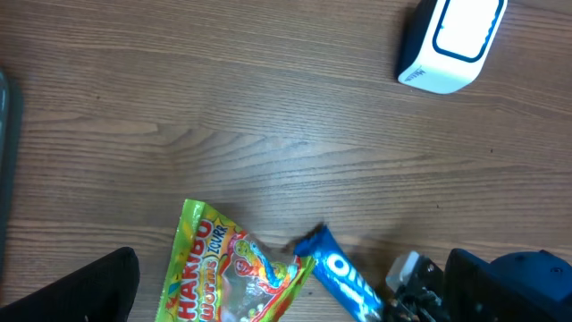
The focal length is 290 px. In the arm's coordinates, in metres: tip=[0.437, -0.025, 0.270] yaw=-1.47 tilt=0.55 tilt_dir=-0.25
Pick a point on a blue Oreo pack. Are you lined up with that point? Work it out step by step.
Blue Oreo pack: pixel (336, 273)
Spot straight below the gripper: (241, 201)
Offset right in the image ≈ 0.109 m
Offset up in the image ≈ -0.081 m
Image right, in the arm's axes = (cos(yaw), sin(yaw)) = (cos(-1.47), sin(-1.47)) = (0.101, -0.995)
Image up, in the arm's axes = (-sin(yaw), cos(yaw)) = (0.995, 0.101)
Move = offset right × image right + offset up × image up = 0.109 × (0.101, -0.995) + (-0.081) × (0.995, 0.101) = (-0.070, -0.117) m
New position = tip + move = (0.437, -0.025) + (-0.070, -0.117) = (0.367, -0.142) m
Length of the move = √((-0.070)² + (-0.117)²) = 0.136 m
Lined up (within 0.02 m)? 0.136 ≥ 0.02, so no
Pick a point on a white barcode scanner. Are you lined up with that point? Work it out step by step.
White barcode scanner: pixel (453, 25)
Spot straight below the gripper: (241, 201)
Offset right in the image ≈ 0.242 m
Offset up in the image ≈ 0.213 m
Image right, in the arm's axes = (cos(yaw), sin(yaw)) = (cos(-1.47), sin(-1.47)) = (0.101, -0.995)
Image up, in the arm's axes = (-sin(yaw), cos(yaw)) = (0.995, 0.101)
Move = offset right × image right + offset up × image up = 0.242 × (0.101, -0.995) + 0.213 × (0.995, 0.101) = (0.236, -0.219) m
New position = tip + move = (0.437, -0.025) + (0.236, -0.219) = (0.673, -0.244) m
Length of the move = √(0.236² + (-0.219)²) = 0.322 m
Lined up (within 0.02 m)? 0.322 ≥ 0.02, so no
